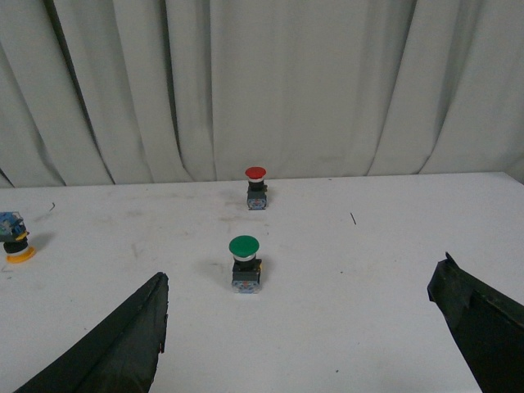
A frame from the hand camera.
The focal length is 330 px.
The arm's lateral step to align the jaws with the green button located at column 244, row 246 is three centimetres left.
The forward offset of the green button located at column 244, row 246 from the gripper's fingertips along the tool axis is twenty-six centimetres.
